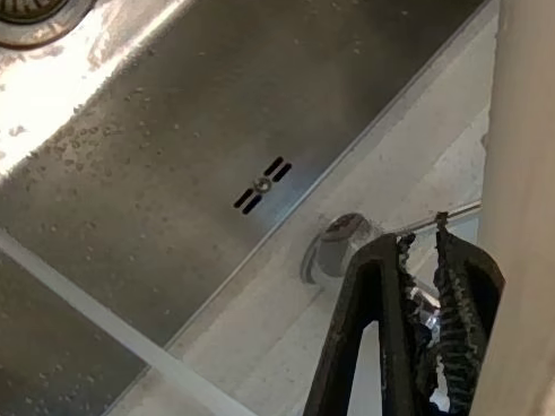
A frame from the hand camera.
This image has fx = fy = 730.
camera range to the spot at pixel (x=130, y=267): 528 millimeters
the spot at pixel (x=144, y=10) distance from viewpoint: 606 millimeters
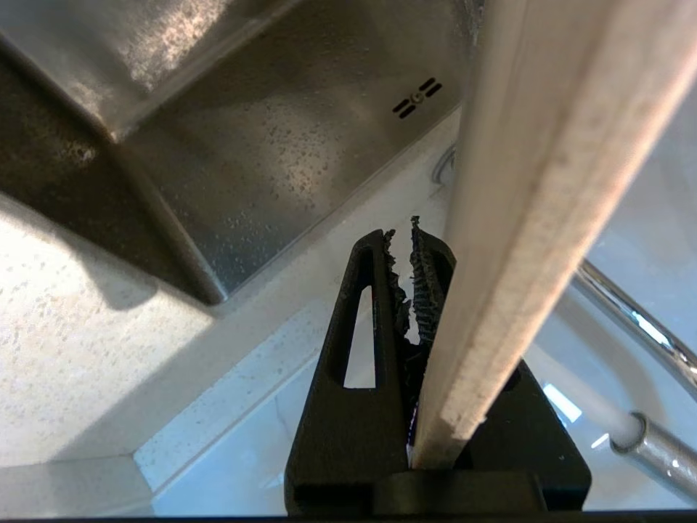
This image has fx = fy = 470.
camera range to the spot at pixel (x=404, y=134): 415 millimeters
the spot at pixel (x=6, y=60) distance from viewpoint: 345 millimeters
